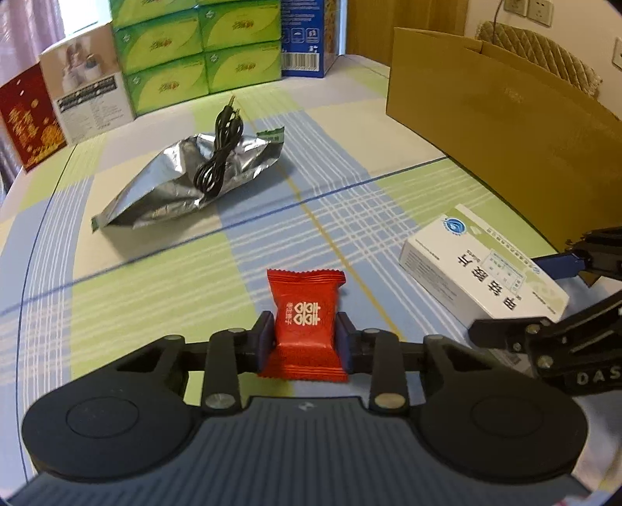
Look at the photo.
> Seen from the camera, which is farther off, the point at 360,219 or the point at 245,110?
point at 245,110
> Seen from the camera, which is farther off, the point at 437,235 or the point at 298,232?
point at 298,232
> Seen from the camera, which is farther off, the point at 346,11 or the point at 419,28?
point at 419,28
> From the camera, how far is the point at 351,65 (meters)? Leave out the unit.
0.540
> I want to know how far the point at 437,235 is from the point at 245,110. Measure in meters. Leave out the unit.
0.318
